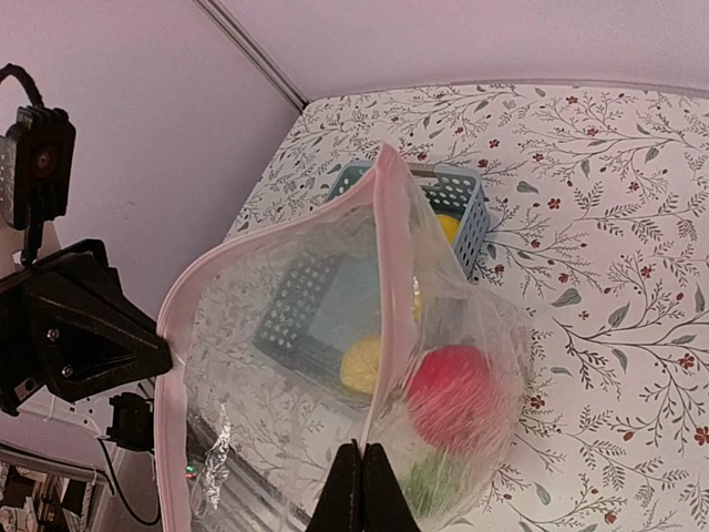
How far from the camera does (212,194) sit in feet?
2.564

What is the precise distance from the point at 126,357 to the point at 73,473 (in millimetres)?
781

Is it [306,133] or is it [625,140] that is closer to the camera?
[625,140]

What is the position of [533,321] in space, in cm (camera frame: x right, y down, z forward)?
(18.9, 6.2, 37.2)

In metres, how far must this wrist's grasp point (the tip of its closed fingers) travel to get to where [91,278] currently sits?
0.147

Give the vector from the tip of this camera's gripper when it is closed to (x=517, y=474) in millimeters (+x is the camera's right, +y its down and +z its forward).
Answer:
(156, 154, 214)

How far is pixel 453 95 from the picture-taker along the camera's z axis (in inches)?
23.66

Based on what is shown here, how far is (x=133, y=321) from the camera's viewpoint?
0.471 feet

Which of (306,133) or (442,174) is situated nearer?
(442,174)

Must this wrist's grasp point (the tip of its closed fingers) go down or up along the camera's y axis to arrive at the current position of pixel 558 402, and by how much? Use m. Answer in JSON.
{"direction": "down", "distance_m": 0.085}

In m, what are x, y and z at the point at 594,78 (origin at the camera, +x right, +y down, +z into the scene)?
(0.371, -0.290, 0.459)

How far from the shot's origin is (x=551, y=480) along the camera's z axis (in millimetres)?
286

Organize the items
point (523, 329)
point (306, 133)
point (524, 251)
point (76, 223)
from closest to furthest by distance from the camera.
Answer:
point (523, 329), point (524, 251), point (76, 223), point (306, 133)

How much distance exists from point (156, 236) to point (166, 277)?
90 millimetres

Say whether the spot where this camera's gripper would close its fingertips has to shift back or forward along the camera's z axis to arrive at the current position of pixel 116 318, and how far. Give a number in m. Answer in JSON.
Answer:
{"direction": "forward", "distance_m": 0.045}

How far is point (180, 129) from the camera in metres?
0.692

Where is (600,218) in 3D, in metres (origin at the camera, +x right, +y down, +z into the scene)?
(0.284, -0.052, 0.375)

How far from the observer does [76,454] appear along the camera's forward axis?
1.945 ft

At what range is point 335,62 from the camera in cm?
71.8

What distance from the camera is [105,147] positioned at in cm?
58.1

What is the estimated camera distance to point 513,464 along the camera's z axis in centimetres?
31.4

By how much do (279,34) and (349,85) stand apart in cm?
19.3

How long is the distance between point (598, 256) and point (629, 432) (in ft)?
0.629

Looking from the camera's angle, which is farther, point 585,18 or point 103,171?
point 103,171

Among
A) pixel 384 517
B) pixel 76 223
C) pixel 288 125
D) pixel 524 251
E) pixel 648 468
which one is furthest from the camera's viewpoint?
pixel 288 125

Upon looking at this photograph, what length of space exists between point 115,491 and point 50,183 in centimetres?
80.3

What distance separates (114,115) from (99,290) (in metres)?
0.626
